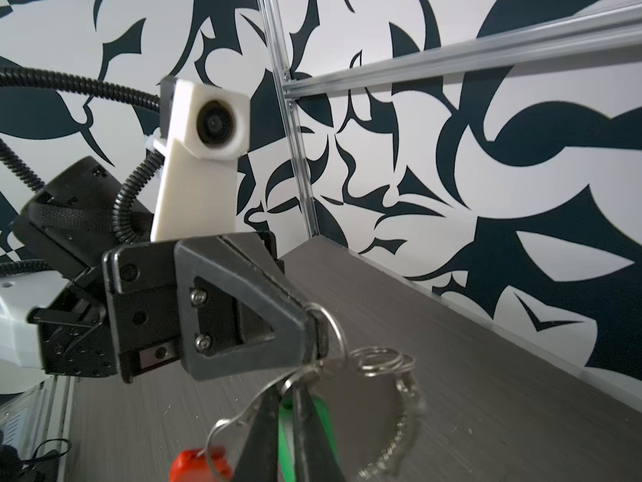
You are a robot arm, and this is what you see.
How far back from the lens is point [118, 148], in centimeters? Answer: Around 53 cm.
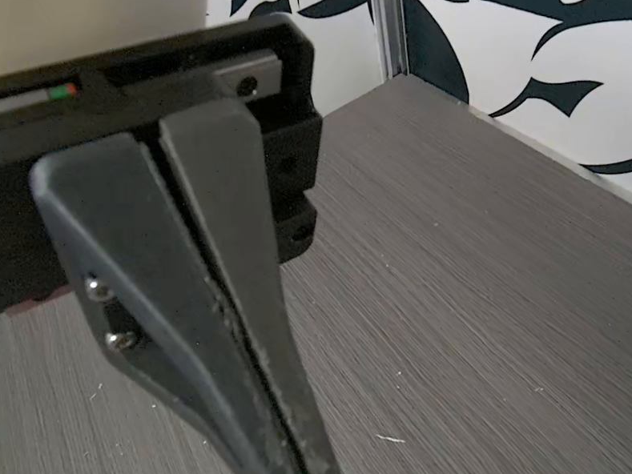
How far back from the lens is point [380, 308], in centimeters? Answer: Around 52 cm.
